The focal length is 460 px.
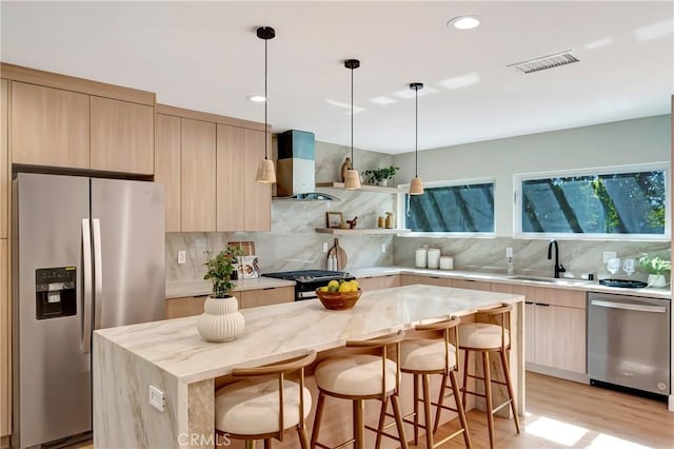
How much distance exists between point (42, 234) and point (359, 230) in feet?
10.5

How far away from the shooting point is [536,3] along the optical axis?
83.8 inches

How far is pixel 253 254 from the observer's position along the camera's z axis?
4910 millimetres

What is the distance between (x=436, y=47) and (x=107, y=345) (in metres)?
2.33

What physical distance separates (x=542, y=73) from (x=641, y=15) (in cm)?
84

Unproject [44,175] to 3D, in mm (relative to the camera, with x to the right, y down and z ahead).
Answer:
(-1890, -317, 2980)

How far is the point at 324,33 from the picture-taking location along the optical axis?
2.44 metres

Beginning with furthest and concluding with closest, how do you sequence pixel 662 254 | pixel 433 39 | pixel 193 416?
pixel 662 254 > pixel 433 39 > pixel 193 416

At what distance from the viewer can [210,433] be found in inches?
69.2

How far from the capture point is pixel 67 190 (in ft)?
10.1

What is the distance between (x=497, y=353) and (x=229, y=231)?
8.52 feet

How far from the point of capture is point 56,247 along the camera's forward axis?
120 inches

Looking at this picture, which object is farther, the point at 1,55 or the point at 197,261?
the point at 197,261

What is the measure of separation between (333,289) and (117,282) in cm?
161

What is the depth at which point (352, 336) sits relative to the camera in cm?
222

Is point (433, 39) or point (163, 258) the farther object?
point (163, 258)

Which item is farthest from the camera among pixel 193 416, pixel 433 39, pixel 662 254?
pixel 662 254

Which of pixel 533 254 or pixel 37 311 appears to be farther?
pixel 533 254

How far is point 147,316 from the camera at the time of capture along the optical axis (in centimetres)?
344

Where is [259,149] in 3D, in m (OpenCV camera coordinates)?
(-0.77, -0.75, 4.59)

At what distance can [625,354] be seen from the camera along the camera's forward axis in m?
3.93

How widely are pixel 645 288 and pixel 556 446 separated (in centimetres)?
181

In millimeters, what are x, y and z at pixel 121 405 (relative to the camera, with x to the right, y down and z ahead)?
(-939, 788, 2010)
